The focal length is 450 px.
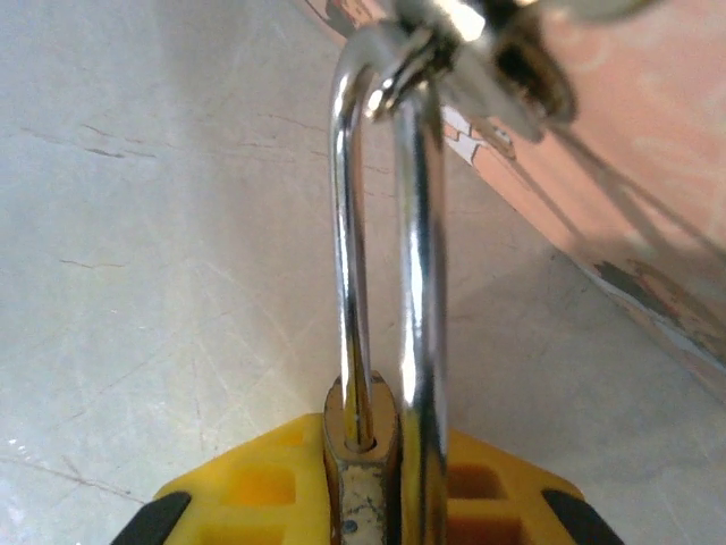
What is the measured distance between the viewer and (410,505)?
57 mm

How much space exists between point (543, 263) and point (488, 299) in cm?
1.3

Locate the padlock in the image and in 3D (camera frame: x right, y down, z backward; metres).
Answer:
(361, 455), at (0.001, 0.029, -0.071)

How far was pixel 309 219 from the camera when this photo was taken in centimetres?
9.6

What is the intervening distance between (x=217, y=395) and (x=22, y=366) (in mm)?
52

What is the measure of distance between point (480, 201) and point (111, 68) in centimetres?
8.8

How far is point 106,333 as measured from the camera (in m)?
0.11

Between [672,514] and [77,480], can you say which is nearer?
[672,514]

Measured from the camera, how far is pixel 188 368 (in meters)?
0.10

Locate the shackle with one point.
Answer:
(414,285)

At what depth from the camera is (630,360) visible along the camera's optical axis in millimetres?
87

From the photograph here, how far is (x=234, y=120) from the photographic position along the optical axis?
3.81 inches

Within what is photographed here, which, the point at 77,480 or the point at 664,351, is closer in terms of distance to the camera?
the point at 664,351

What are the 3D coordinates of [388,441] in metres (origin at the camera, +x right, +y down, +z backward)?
(0.005, 0.029, -0.077)

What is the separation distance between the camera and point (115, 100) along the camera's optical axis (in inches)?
3.97

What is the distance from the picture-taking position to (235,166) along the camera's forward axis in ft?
0.32

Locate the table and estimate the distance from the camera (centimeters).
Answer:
(137,227), 10.2 centimeters

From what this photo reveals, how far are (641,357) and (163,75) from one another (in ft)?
0.38

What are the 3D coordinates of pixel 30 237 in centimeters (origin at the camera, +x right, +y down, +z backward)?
(-8.0, -0.9, -10.7)
